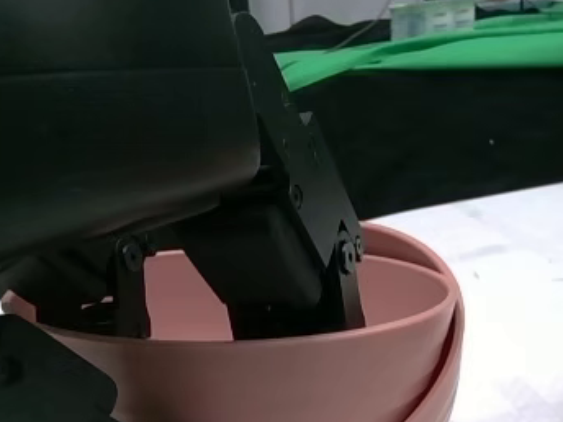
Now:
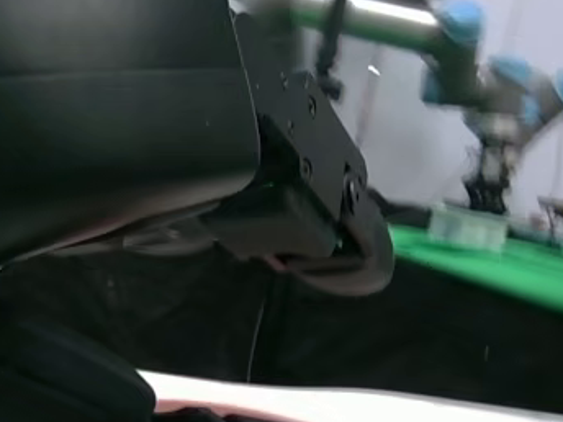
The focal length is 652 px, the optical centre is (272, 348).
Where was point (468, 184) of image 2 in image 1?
out of view
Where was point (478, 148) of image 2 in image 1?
out of view
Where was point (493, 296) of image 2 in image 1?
[481, 80]
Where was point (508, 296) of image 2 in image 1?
[497, 75]
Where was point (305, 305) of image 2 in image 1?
hidden
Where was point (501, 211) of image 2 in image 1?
out of view
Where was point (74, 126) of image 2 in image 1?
on the gripper
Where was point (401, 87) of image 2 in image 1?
out of view
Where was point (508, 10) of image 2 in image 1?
out of view
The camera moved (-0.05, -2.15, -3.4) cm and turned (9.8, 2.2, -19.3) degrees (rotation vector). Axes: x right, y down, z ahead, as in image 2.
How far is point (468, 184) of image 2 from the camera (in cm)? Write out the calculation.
Same point in image 1: out of view, so can't triangulate
Estimated depth ≈ 127.7 cm
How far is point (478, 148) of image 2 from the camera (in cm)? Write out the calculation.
Same point in image 1: out of view, so can't triangulate
Estimated depth ≈ 124.2 cm
